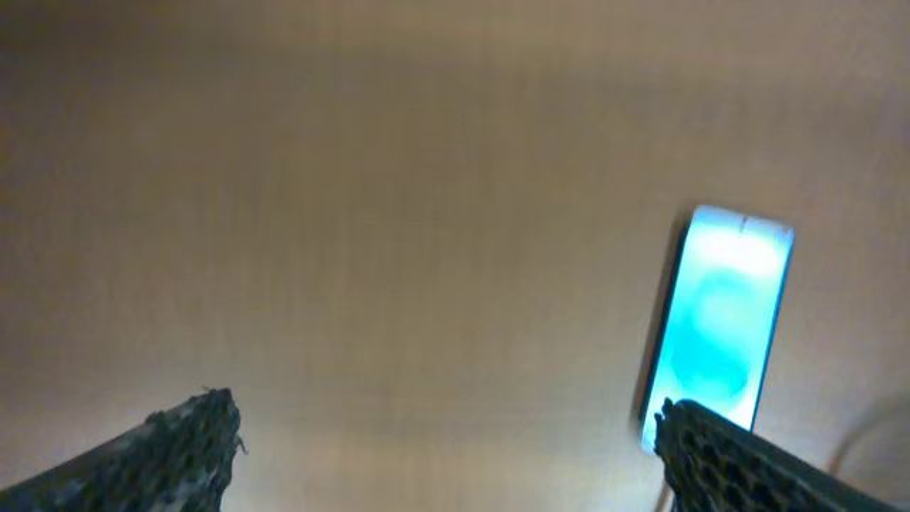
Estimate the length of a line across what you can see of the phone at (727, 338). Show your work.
Physical span ≈ 7.6 cm
Edges: (661, 324), (768, 348)
Apparent span = √((768 − 661)² + (348 − 324)²) = 110 px
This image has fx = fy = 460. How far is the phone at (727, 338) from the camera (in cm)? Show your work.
Depth = focal length × physical span / apparent span = 460 × 7.6 / 110 = 31.8 cm
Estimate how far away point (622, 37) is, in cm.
32.9
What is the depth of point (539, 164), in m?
0.324
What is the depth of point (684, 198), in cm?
32.7
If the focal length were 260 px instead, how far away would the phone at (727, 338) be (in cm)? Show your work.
Depth = focal length × physical span / apparent span = 260 × 7.6 / 110 = 18.0 cm
